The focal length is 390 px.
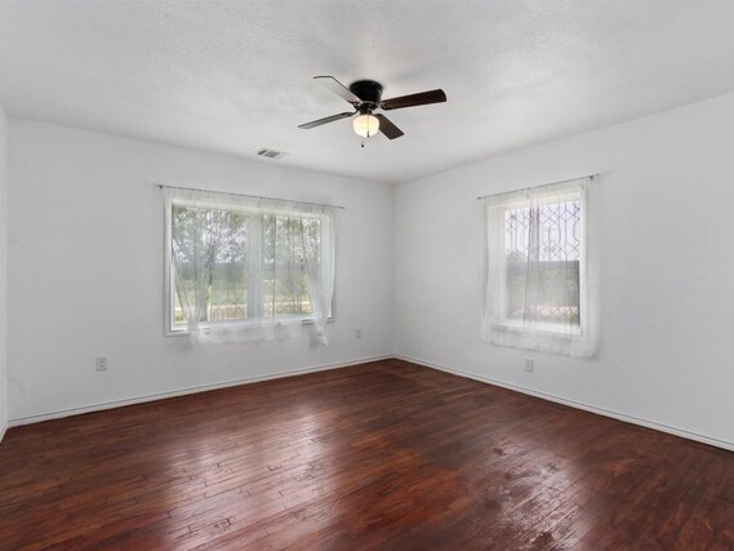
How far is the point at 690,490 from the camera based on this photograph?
2323 millimetres

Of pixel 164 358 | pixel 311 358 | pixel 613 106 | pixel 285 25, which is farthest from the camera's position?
pixel 311 358

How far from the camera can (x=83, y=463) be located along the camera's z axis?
2581 millimetres

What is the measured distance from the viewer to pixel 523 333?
4.15 meters

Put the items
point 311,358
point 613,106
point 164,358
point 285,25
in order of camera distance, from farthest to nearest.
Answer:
1. point 311,358
2. point 164,358
3. point 613,106
4. point 285,25

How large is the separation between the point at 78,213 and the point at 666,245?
16.9ft

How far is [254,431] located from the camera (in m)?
3.14

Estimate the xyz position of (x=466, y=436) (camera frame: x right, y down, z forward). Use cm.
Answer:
(79, 128, 308)

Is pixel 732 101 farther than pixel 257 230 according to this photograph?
No

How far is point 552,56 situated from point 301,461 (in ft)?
10.1

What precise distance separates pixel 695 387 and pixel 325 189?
4.28 metres

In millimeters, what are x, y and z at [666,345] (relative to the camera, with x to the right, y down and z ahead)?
(2445, 570, 3195)

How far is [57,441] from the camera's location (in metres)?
2.92

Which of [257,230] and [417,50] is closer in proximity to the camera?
[417,50]

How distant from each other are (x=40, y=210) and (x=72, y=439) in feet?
6.48

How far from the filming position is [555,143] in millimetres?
3927

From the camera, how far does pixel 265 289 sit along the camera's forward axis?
4.58 m

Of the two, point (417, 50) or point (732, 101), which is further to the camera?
point (732, 101)

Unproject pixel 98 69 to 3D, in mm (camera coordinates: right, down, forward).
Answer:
(-1753, -1347, 2492)

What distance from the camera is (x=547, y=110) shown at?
3182 mm

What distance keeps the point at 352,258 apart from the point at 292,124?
235cm

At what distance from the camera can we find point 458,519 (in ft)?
6.66

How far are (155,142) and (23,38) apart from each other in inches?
69.4
